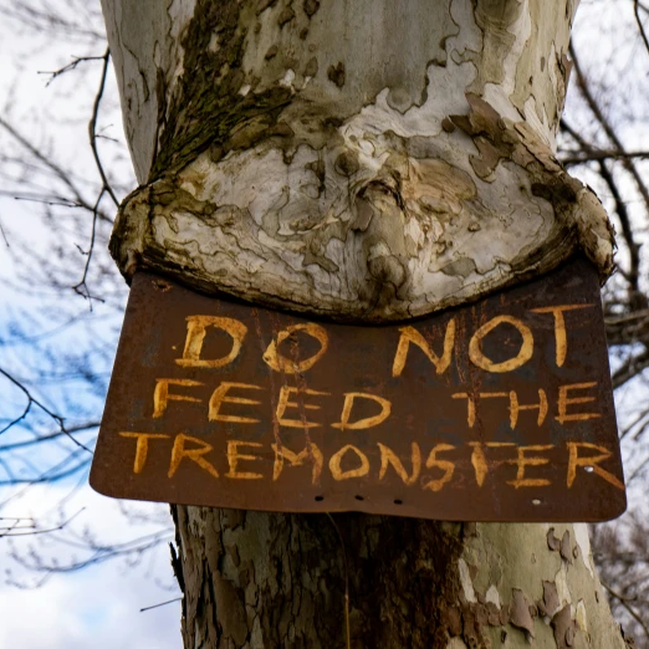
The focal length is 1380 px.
Distance between the knot on tree trunk at <364, 216> and the rusty metal sign at <369, 408> please
[metres] 0.17
What's the physical length of the knot on tree trunk? [metres] 0.44
From the image, estimate how long the rusty metal sign really is. [metres] 0.43
